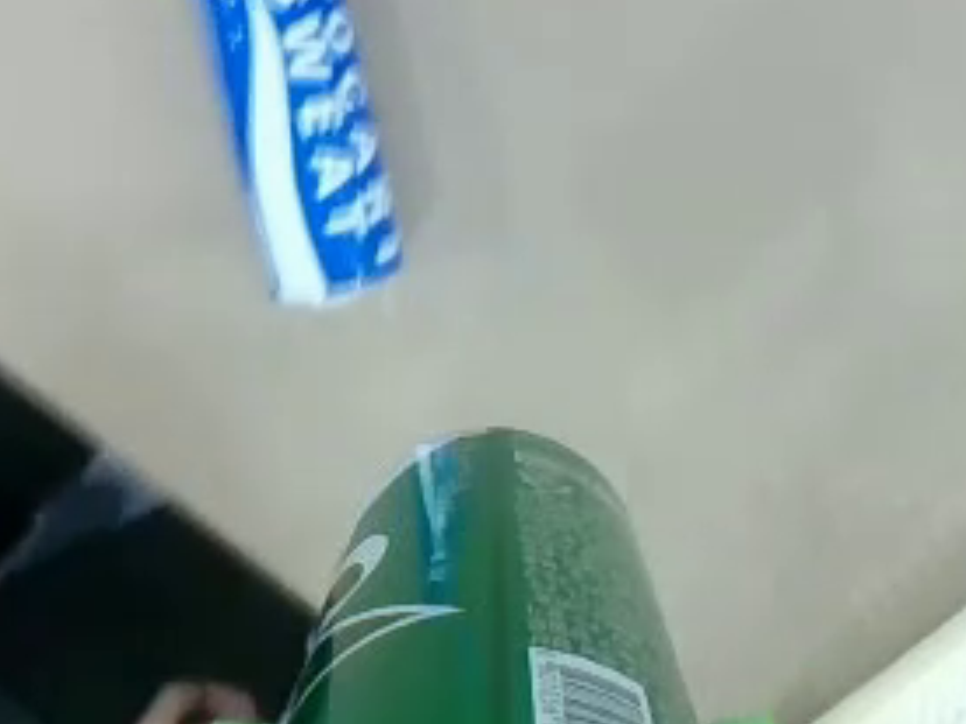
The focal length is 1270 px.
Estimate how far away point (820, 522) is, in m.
0.498
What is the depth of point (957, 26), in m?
0.407
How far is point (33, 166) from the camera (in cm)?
50.4
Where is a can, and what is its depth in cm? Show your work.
Pixel: (306, 131)
Opposite edges: (235, 132), (368, 100)
Size in pixels = √((368 − 235)² + (132 − 100)²) = 137 px
True size ≈ 4.8 cm
Depth = focal length × true size / size in pixels = 1270 × 4.8 / 137 = 44.5 cm
